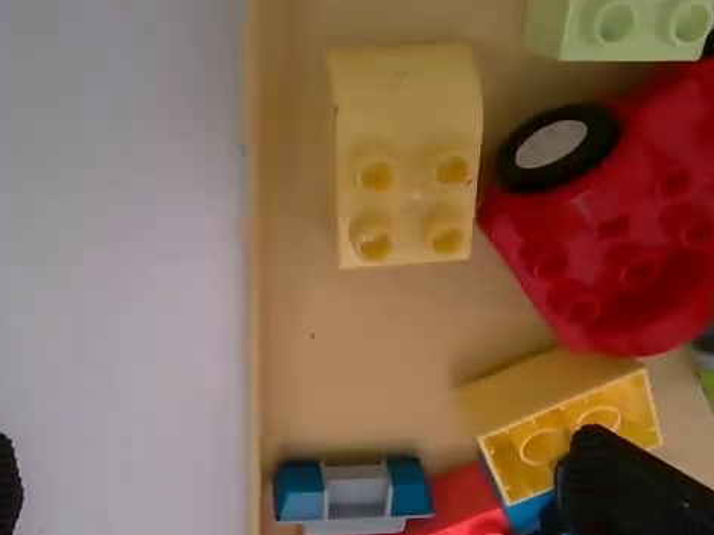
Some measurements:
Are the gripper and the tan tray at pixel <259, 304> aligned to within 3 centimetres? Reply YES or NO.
YES.

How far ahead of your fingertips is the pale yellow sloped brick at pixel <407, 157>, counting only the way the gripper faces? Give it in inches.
Still 2.1 inches.

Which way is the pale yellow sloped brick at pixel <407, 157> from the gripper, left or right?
Right!

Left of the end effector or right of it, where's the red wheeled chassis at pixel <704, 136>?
The red wheeled chassis at pixel <704, 136>? right.

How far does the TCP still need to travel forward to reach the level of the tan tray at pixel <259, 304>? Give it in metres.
0.067 metres from the fingertips.

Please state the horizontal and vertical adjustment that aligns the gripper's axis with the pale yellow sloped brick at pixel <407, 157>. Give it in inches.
Shift 1.0 inches to the right and 1.3 inches up.

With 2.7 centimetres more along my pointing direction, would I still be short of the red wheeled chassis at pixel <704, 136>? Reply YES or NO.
YES.

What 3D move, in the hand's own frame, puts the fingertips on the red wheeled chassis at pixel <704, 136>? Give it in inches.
In the tool frame, the offset from the fingertips to the red wheeled chassis at pixel <704, 136> is 3.6 inches to the right, 1.5 inches up and 2.3 inches forward.

